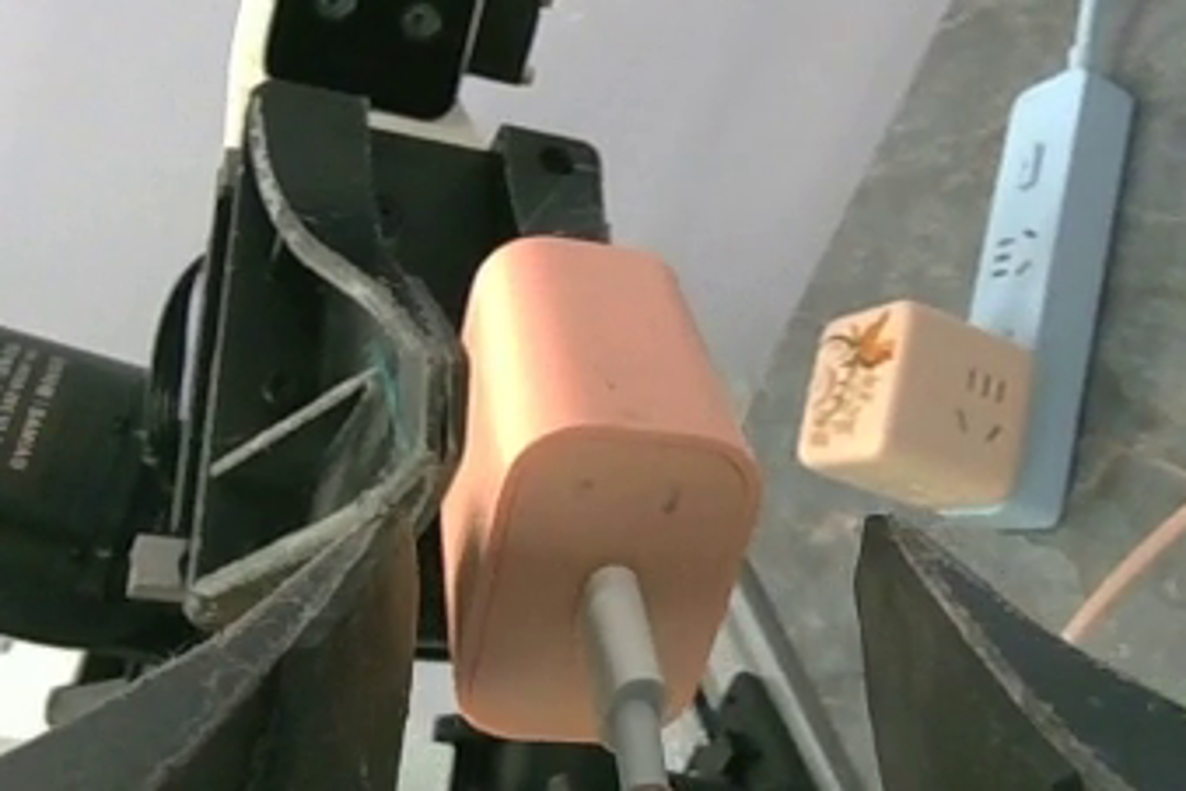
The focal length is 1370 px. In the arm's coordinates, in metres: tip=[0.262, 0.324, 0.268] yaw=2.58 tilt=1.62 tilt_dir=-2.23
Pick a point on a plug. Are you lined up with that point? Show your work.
Plug: at (589, 474)
Spot straight below the gripper: (640, 544)
Gap right in the picture ~ 0.010 m (as if seen from straight overhead; perspective puts the point's pixel left of the landing spot)
Gap up in the picture ~ -0.003 m
Picture right, in the arm's axes = (cos(yaw), sin(yaw)) = (cos(2.58), sin(2.58)) = (-0.846, 0.533)
Picture up, in the arm's axes = (-sin(yaw), cos(yaw)) = (-0.533, -0.846)
Move = gap right * picture right + gap up * picture up = 0.010 * (-0.846, 0.533) + (-0.003) * (-0.533, -0.846) = (-0.007, 0.008) m
New position = tip + move = (0.262, 0.324) + (-0.007, 0.008) = (0.255, 0.332) m
Length of the move = sqrt((-0.007)**2 + 0.008**2) = 0.011 m
Lined up (within 0.02 m)? 0.011 < 0.02, so yes
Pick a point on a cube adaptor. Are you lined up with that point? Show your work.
Cube adaptor: at (921, 407)
Spot straight below the gripper: (640, 544)
Gap right in the picture ~ -0.136 m (as if seen from straight overhead; perspective puts the point's pixel right of the landing spot)
Gap up in the picture ~ 0.223 m
Picture right, in the arm's axes = (cos(yaw), sin(yaw)) = (cos(2.58), sin(2.58)) = (-0.846, 0.533)
Picture up, in the arm's axes = (-sin(yaw), cos(yaw)) = (-0.533, -0.846)
Move = gap right * picture right + gap up * picture up = -0.136 * (-0.846, 0.533) + 0.223 * (-0.533, -0.846) = (-0.004, -0.261) m
New position = tip + move = (0.262, 0.324) + (-0.004, -0.261) = (0.258, 0.063) m
Length of the move = sqrt((-0.004)**2 + (-0.261)**2) = 0.261 m
Lined up (within 0.02 m)? 0.261 >= 0.02, so no
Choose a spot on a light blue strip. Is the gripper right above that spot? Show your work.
Light blue strip: at (1051, 299)
Spot straight below the gripper: (640, 544)
Gap right in the picture ~ -0.108 m (as if seen from straight overhead; perspective puts the point's pixel right of the landing spot)
Gap up in the picture ~ 0.273 m
Picture right, in the arm's axes = (cos(yaw), sin(yaw)) = (cos(2.58), sin(2.58)) = (-0.846, 0.533)
Picture up, in the arm's axes = (-sin(yaw), cos(yaw)) = (-0.533, -0.846)
Move = gap right * picture right + gap up * picture up = -0.108 * (-0.846, 0.533) + 0.273 * (-0.533, -0.846) = (-0.054, -0.289) m
New position = tip + move = (0.262, 0.324) + (-0.054, -0.289) = (0.208, 0.035) m
Length of the move = sqrt((-0.054)**2 + (-0.289)**2) = 0.294 m
Lined up (within 0.02 m)? 0.294 >= 0.02, so no
